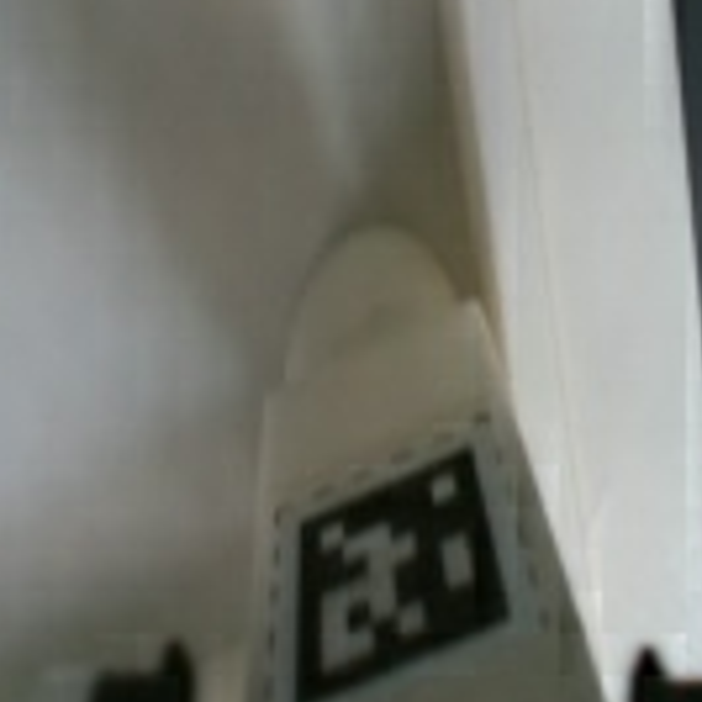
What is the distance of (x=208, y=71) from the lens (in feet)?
0.443

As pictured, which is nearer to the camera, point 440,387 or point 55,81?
point 440,387

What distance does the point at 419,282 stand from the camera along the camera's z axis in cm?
13.3

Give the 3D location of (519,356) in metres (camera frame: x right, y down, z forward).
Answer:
(0.024, 0.000, 0.119)

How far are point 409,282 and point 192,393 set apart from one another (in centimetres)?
4.1

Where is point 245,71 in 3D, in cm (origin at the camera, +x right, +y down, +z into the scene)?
(-1.7, -2.6, 13.5)

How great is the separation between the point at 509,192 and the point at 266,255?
1.79 inches

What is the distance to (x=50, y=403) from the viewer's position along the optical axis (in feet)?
0.475

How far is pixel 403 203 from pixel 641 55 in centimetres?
4.3

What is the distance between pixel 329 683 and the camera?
2.89 inches

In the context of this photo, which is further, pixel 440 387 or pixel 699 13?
pixel 699 13

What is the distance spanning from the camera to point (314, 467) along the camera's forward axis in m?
0.104

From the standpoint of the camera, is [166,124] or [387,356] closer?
[387,356]

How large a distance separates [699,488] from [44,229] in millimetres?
106

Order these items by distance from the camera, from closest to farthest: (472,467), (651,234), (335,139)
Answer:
(472,467) → (651,234) → (335,139)

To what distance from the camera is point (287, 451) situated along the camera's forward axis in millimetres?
106

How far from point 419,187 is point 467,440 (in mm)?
46

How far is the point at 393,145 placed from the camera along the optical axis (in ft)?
0.457

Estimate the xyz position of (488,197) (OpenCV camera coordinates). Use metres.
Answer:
(0.019, -0.012, 0.115)

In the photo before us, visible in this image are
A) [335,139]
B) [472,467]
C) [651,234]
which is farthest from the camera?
[335,139]

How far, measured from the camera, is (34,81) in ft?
0.439

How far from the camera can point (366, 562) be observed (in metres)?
0.090
